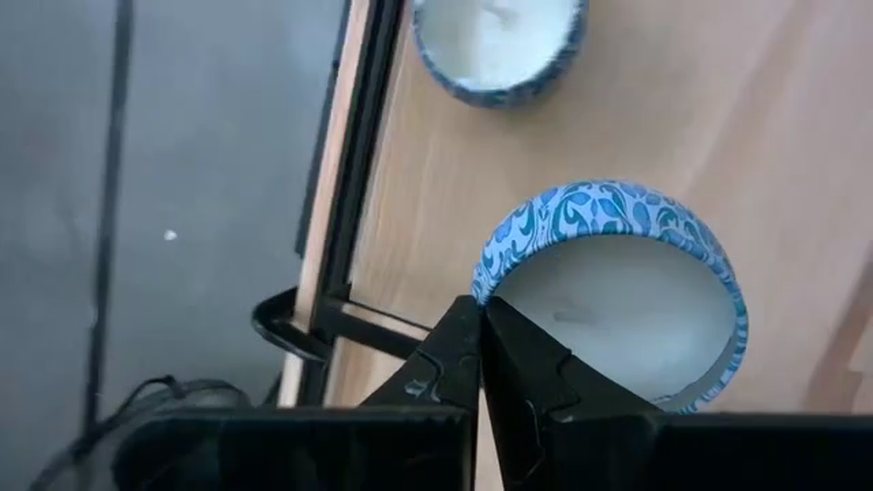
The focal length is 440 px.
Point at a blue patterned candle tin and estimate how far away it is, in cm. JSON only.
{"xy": [604, 261], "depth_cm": 9.9}
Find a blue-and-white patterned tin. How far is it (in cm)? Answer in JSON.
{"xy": [587, 209], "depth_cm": 9.0}
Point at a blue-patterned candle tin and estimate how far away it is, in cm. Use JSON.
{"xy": [510, 96], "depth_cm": 15.6}
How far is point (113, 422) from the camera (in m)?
1.324
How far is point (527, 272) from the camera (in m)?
0.103
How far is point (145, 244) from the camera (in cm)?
154.9
